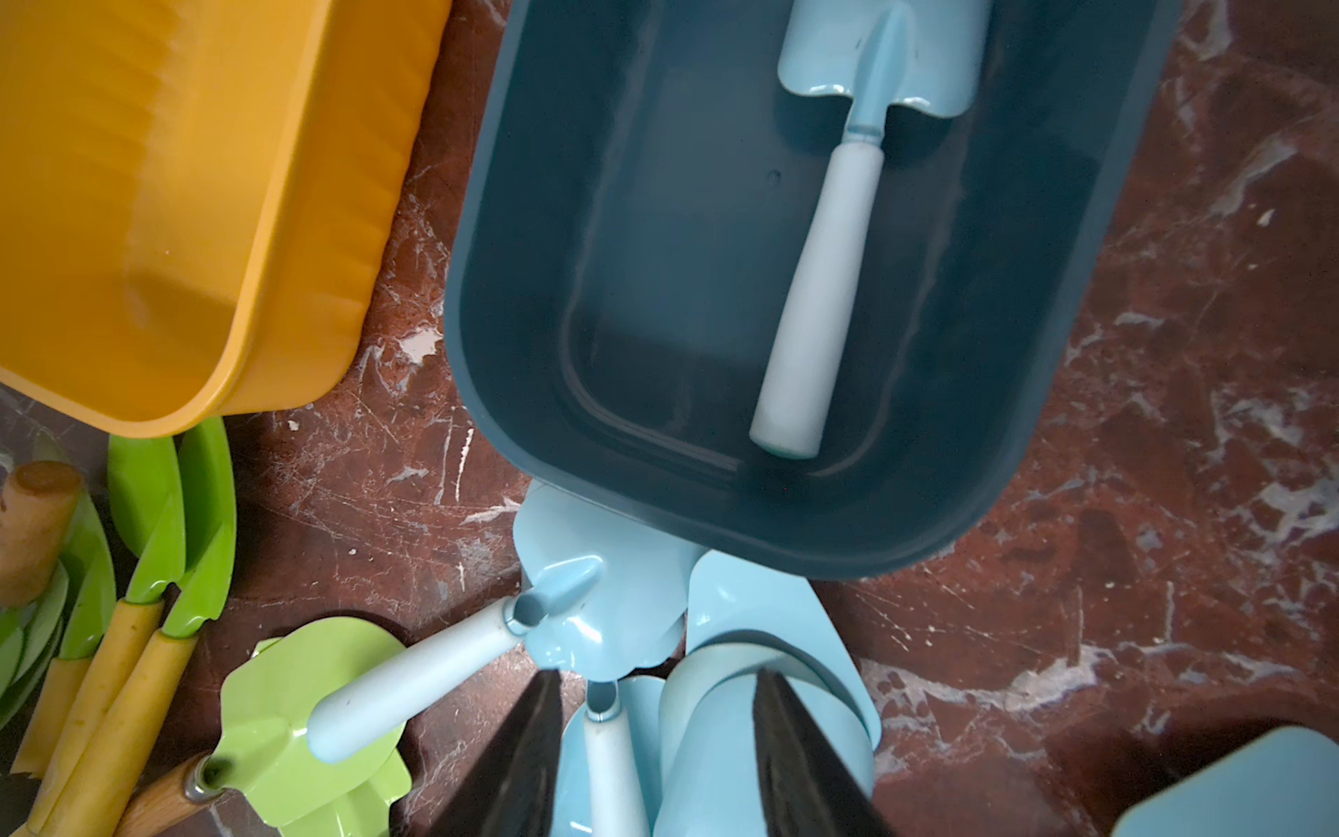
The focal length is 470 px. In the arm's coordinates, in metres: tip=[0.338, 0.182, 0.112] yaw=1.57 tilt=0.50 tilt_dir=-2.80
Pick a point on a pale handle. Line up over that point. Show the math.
Pale handle: at (788, 416)
Spot straight below the gripper: (699, 566)
Error right in the image ≈ 0.032 m
Error up in the image ≈ 0.052 m
Image right, in the arm's axes = (cos(yaw), sin(yaw)) = (cos(1.57), sin(1.57)) = (0.001, 1.000)
Image up, in the arm's axes = (-sin(yaw), cos(yaw)) = (-1.000, 0.001)
Move = error right × image right + error up × image up = 0.032 × (0.001, 1.000) + 0.052 × (-1.000, 0.001) = (-0.052, 0.032) m
Goal = tip + move = (0.338, 0.182) + (-0.052, 0.032) = (0.286, 0.214) m
Distance to move = √((-0.052)² + 0.032²) = 0.061 m
Lined up before moving (within 0.02 m)? 0.061 ≥ 0.02, so no
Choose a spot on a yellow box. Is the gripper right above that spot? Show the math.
Yellow box: at (206, 129)
Spot straight below the gripper: (699, 566)
Error right in the image ≈ -0.247 m
Error up in the image ≈ 0.184 m
Image right, in the arm's axes = (cos(yaw), sin(yaw)) = (cos(1.57), sin(1.57)) = (0.001, 1.000)
Image up, in the arm's axes = (-sin(yaw), cos(yaw)) = (-1.000, 0.001)
Move = error right × image right + error up × image up = -0.247 × (0.001, 1.000) + 0.184 × (-1.000, 0.001) = (-0.184, -0.247) m
Goal = tip + move = (0.338, 0.182) + (-0.184, -0.247) = (0.154, -0.065) m
Distance to move = √((-0.184)² + (-0.247)²) = 0.308 m
Lined up (within 0.02 m)? 0.308 ≥ 0.02, so no
